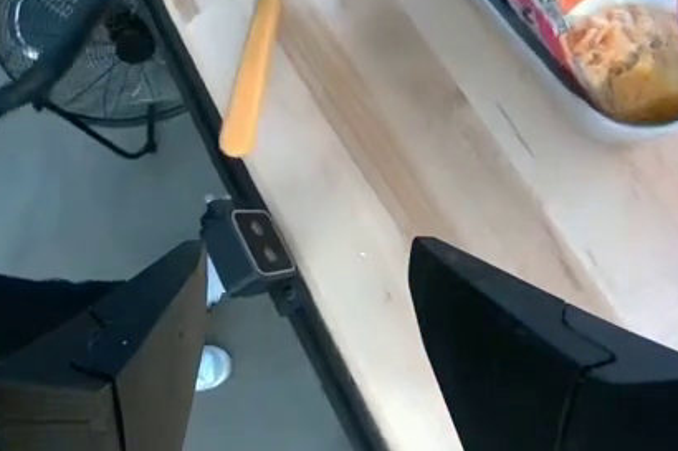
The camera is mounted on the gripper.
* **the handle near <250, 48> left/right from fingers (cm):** left by 2.0
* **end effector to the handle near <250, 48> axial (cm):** 20.1
